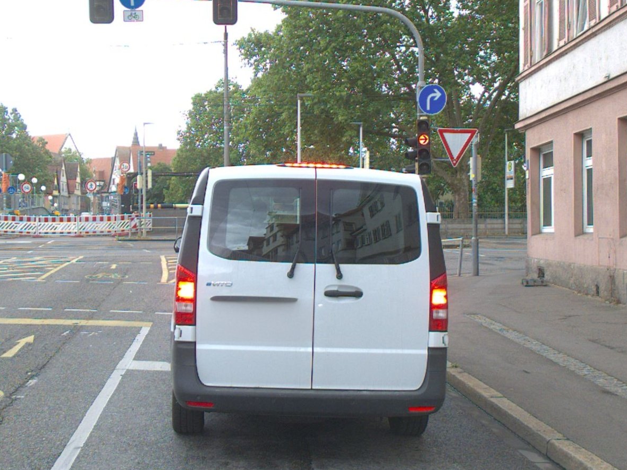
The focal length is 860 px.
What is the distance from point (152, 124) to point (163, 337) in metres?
30.2

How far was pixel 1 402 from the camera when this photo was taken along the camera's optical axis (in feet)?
22.8

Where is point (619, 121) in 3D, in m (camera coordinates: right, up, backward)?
(5.03, 1.77, -14.38)

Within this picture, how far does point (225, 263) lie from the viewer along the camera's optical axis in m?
5.42

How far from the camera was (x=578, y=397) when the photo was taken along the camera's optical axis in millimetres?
7374

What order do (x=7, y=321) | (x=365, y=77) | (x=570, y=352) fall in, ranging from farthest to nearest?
(x=365, y=77) → (x=7, y=321) → (x=570, y=352)

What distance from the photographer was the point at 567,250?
17.2 metres

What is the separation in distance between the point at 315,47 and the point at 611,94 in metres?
28.4

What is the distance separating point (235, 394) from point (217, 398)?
0.39 ft

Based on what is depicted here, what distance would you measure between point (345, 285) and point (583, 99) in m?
11.6

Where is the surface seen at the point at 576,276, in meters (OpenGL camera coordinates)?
(4.94, -0.74, -16.48)

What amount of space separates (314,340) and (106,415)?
82.8 inches

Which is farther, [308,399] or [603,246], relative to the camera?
[603,246]

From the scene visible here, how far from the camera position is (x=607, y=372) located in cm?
875

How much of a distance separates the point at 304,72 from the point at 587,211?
90.2ft

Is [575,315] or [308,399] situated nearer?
[308,399]

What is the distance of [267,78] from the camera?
4339cm

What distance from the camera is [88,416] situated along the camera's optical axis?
6656 millimetres

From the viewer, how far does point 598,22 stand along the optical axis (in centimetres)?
1509

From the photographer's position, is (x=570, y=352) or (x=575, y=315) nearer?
(x=570, y=352)

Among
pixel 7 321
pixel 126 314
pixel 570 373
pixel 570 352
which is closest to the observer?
pixel 570 373

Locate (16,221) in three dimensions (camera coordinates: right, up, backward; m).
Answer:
(-15.83, 0.71, -44.92)

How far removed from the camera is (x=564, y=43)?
1676cm
